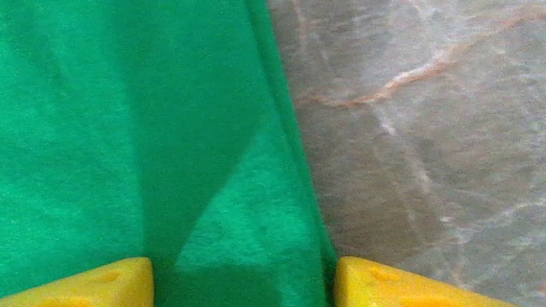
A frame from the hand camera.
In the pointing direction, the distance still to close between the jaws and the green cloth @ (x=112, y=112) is 1.0cm.
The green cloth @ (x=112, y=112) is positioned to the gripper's left.
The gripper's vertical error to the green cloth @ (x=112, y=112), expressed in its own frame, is 3.9cm up.
